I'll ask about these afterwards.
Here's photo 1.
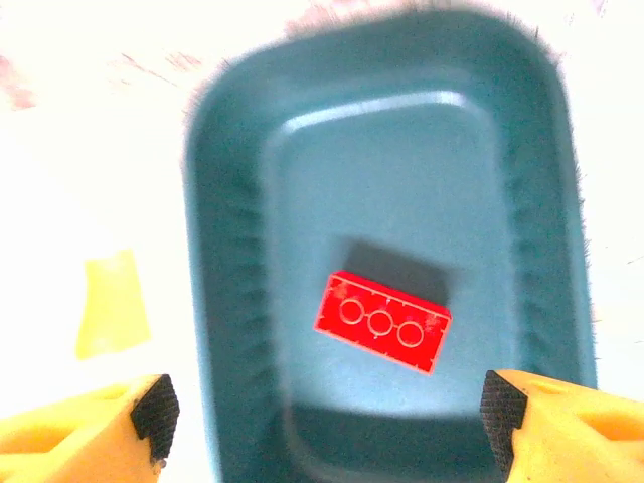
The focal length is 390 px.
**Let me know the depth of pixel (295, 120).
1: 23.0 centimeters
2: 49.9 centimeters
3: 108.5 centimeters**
1

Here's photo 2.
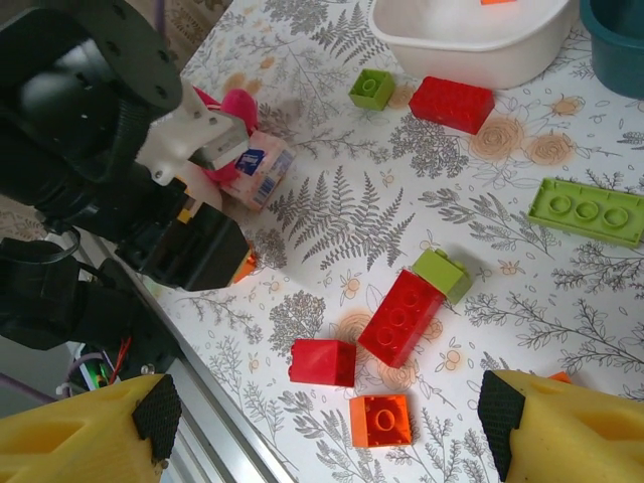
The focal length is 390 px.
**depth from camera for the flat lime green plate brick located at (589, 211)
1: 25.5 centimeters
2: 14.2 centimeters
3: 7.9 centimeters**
1

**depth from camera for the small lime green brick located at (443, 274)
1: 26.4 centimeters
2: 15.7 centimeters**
1

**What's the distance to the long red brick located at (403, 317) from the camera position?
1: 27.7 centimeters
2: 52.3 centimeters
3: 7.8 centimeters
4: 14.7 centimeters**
1

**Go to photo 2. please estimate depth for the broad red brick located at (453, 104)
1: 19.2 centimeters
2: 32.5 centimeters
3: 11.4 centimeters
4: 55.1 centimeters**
2

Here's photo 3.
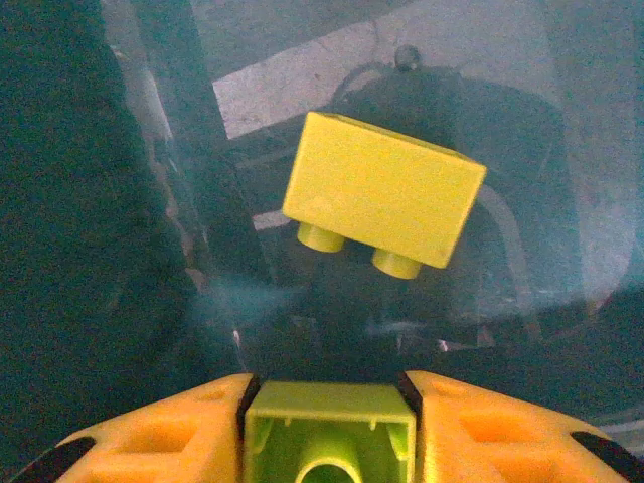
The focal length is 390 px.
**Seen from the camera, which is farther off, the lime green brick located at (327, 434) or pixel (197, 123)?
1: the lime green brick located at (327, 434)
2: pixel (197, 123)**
2

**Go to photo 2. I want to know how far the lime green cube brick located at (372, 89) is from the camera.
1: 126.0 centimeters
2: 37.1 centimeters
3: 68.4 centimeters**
2

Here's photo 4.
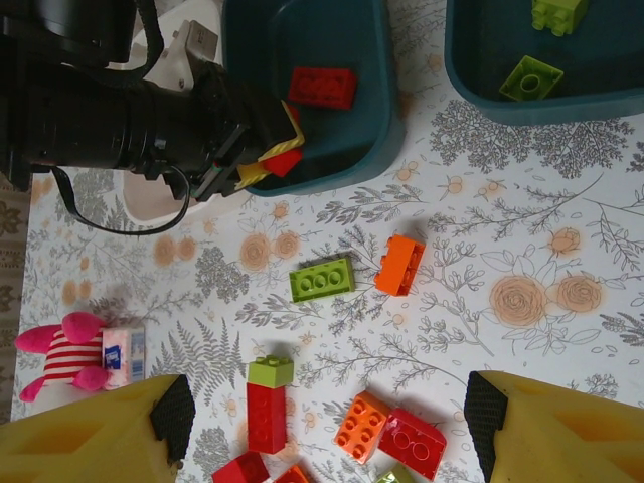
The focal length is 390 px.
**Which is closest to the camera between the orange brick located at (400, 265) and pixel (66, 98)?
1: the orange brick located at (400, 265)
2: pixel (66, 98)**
2

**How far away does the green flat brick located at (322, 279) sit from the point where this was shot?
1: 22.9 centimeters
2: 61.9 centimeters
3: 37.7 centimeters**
3

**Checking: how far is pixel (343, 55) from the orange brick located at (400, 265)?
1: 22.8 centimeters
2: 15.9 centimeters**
1

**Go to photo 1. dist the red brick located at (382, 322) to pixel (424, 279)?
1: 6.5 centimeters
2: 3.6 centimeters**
2

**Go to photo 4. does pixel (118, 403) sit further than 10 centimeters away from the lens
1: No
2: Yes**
1

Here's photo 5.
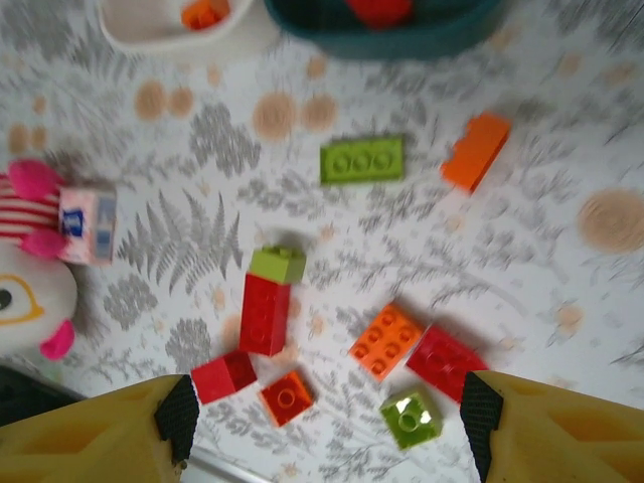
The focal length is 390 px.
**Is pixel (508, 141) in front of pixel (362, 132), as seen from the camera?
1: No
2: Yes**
2

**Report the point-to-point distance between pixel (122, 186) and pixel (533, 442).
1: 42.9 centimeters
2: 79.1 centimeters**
1

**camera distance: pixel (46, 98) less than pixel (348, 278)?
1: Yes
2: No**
2

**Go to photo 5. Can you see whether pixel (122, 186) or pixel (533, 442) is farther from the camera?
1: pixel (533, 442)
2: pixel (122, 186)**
2

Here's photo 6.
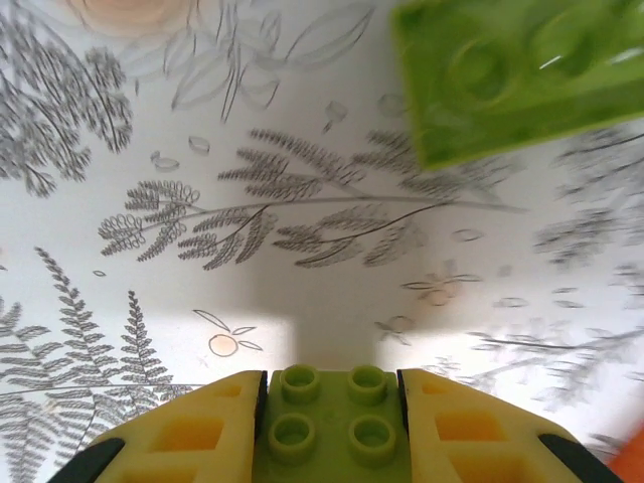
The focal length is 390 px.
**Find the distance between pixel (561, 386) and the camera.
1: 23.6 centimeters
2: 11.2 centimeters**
2

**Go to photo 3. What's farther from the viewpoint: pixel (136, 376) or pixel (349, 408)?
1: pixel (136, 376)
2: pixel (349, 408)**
1

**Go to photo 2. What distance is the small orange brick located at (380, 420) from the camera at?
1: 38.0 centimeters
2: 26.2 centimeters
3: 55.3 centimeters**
2

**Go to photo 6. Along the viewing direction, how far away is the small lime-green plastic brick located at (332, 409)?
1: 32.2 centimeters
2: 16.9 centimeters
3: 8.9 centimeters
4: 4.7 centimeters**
3

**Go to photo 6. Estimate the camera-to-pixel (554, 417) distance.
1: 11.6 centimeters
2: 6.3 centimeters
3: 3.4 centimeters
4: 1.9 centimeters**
1

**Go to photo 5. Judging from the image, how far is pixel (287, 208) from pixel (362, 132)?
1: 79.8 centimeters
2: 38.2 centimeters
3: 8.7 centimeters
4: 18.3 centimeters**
3

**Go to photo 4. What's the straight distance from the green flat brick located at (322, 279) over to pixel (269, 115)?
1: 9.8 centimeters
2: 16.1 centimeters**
2

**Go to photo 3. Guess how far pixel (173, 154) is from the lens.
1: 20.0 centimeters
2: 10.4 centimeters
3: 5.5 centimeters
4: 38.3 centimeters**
2

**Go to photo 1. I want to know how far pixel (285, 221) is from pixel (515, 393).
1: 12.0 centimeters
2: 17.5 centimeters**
2

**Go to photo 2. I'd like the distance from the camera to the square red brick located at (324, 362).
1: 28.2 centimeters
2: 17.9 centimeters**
1

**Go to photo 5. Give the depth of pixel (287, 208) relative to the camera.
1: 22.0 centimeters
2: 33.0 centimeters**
2

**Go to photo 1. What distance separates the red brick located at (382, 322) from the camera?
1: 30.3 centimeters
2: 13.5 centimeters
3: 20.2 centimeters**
3

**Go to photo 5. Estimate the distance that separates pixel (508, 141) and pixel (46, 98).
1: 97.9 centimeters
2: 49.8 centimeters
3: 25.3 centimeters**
2

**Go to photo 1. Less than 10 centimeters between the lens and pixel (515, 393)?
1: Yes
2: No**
1

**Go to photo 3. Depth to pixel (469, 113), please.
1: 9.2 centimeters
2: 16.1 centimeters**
1

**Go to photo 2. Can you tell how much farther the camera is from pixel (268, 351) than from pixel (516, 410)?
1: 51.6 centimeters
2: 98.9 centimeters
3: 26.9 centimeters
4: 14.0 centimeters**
3

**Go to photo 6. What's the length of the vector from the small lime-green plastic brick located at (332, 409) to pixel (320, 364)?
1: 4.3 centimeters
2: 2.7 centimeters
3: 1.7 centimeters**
2

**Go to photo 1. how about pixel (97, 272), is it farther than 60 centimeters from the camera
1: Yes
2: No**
2

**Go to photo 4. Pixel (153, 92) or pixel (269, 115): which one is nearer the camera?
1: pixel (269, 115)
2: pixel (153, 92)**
2

